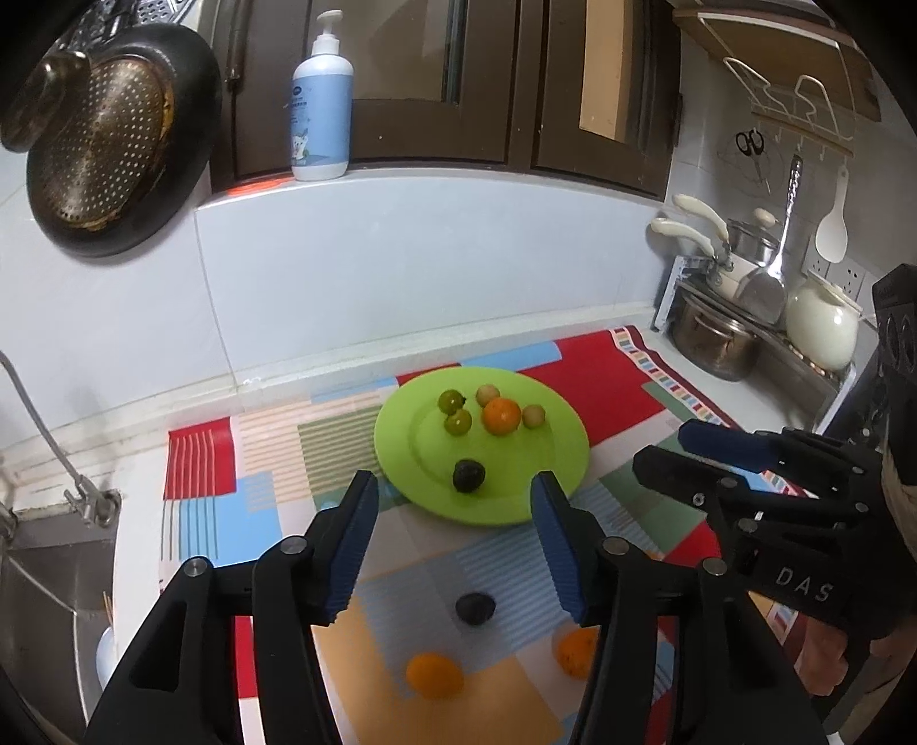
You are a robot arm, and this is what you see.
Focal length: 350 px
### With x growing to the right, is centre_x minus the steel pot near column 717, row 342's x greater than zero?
no

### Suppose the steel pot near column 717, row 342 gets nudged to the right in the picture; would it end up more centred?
no

